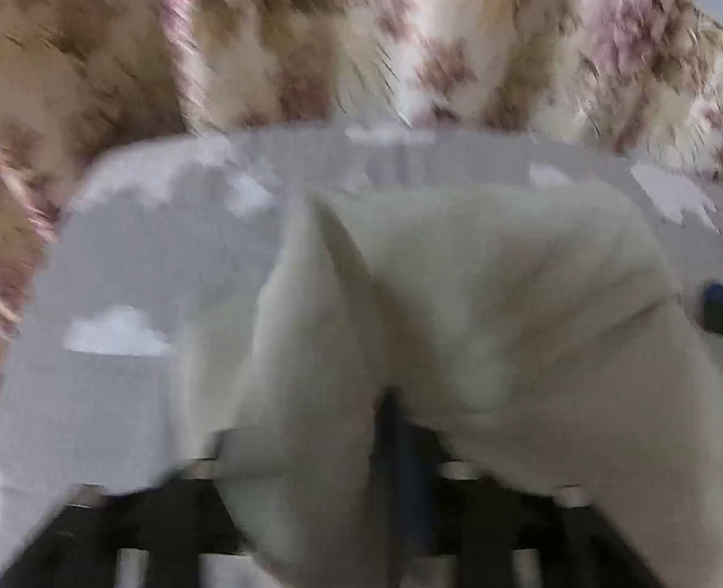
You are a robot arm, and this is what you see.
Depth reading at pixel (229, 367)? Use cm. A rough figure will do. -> 19 centimeters.
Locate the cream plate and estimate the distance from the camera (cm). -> There isn't a cream plate in this view.
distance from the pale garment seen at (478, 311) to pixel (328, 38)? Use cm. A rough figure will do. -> 33 centimeters.
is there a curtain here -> Yes.
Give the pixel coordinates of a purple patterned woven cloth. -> I can't see the purple patterned woven cloth here.
